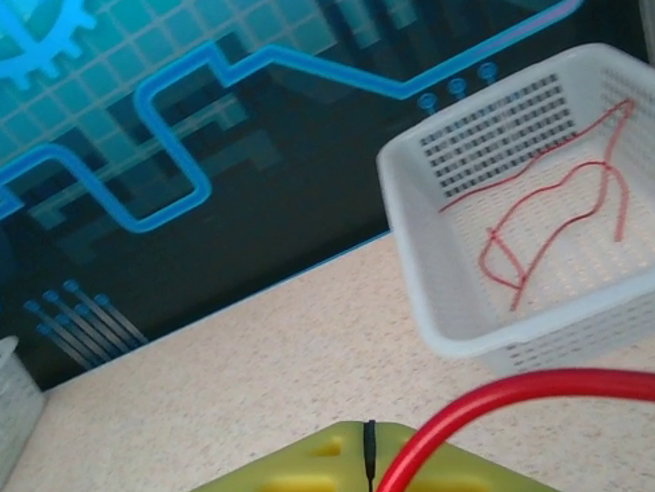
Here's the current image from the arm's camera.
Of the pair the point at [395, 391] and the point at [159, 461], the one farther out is the point at [159, 461].
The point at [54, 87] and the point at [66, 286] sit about 28 centimeters from each other.
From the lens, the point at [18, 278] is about 73 centimeters away.
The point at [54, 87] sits 59 centimeters from the camera.
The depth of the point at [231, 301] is 76 centimeters.
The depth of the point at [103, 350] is 81 centimeters.
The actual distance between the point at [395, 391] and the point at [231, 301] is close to 35 centimeters.
